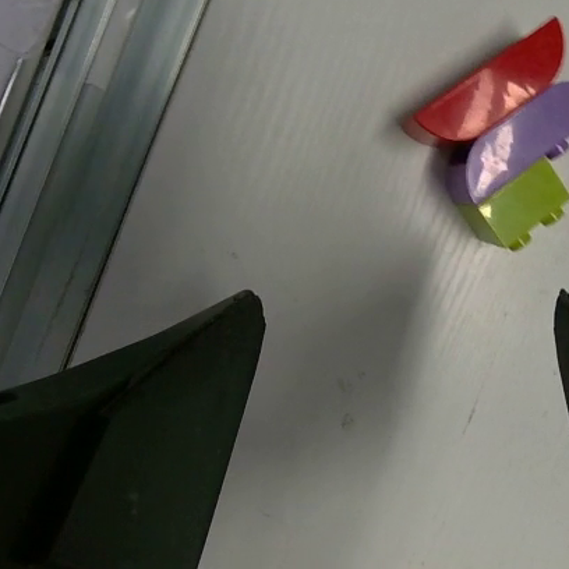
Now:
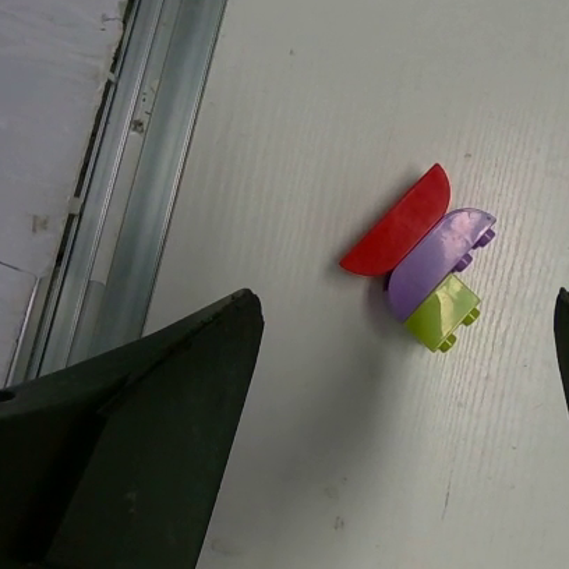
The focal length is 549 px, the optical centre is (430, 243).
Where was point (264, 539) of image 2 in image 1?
[261, 423]
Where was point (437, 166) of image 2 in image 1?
[553, 20]
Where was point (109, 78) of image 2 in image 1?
out of view
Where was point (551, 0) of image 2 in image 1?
out of view
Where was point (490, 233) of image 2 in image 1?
out of view
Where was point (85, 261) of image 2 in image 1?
[85, 53]
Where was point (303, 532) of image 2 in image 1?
[306, 423]
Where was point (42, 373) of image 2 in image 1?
[16, 184]
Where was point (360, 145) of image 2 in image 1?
out of view
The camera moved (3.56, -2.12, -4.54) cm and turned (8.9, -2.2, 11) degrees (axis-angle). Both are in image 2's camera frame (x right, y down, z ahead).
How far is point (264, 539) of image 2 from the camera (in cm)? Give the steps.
Same point in image 1: (261, 423)
Lens distortion: small
With the camera's turn undone = (261, 423) rotated by (-8.9, 2.2, -11) degrees = (321, 550)
Disparity in x = 321 - 264 = 57 px
Pixels from centre = 321 - 430 = -109 px
Depth = (focal length * move right - pixels from centre * move ahead) / disparity = (549 * 3.56 - (-109) * (-4.54)) / 57 = (1954.44 - 494.86) / 57 = 1459.58 / 57 = 25.6 cm
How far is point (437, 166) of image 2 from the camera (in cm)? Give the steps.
Same point in image 1: (553, 20)
Lens distortion: small
With the camera's turn undone = (553, 20) rotated by (-8.9, 2.2, -11) degrees = (533, 92)
Disparity in x = 533 - 437 = 96 px
Pixels from centre = 533 - 430 = 103 px
Depth = (focal length * move right - pixels from centre * move ahead) / disparity = (549 * 3.56 - 103 * (-4.54)) / 96 = (1954.44 - (-467.62)) / 96 = 2422.06 / 96 = 25.2 cm
